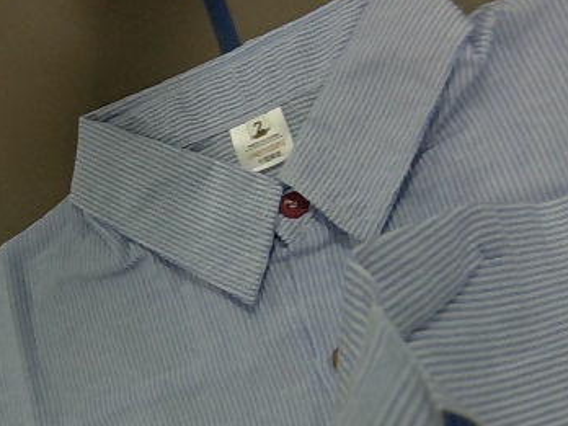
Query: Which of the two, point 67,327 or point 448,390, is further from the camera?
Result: Point 67,327.
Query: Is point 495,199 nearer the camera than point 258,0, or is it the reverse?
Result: Point 495,199.
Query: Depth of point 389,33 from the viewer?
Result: Approximately 33 cm.
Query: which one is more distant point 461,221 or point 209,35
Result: Point 209,35.
